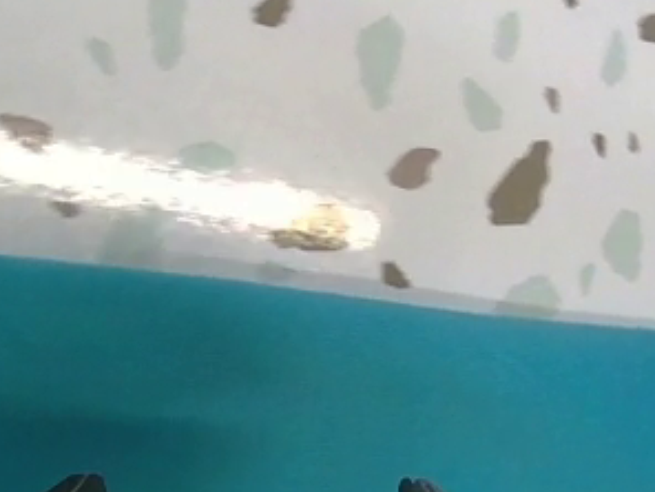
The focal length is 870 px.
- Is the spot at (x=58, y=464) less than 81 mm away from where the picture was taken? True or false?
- false
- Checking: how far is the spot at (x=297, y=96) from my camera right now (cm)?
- The camera is 19.2 cm from the spot at (x=297, y=96).
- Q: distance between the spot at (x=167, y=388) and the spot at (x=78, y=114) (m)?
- Around 0.057 m.
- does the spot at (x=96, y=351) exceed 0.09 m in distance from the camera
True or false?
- true
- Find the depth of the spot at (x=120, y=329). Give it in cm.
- That's 17.1 cm.
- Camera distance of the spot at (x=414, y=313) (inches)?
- I'd say 8.1 in.
